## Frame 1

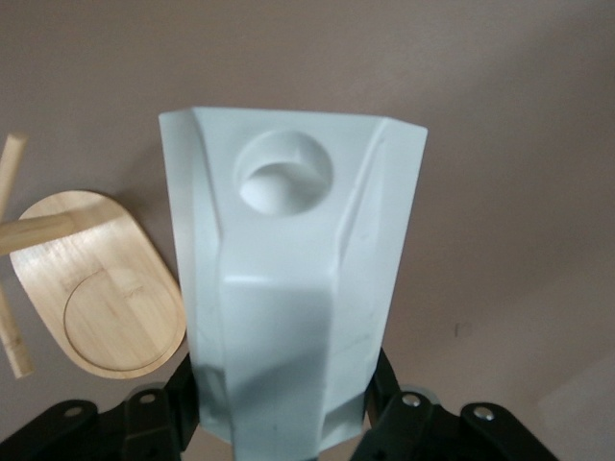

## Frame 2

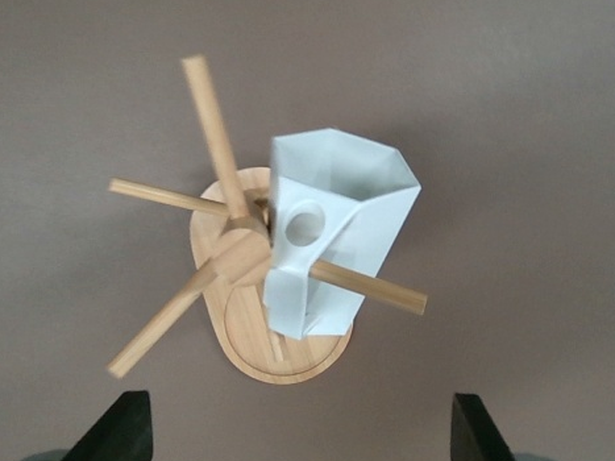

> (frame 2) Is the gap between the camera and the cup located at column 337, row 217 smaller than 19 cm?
no
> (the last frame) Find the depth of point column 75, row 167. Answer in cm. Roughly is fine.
48
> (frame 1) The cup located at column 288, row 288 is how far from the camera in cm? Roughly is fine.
10
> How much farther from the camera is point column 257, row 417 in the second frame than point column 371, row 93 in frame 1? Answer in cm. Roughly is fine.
8
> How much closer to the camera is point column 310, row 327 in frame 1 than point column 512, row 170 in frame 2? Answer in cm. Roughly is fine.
41
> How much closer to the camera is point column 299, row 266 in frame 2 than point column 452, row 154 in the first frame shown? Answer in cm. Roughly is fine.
24
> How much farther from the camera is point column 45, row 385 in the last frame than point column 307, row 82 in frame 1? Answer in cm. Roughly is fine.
7
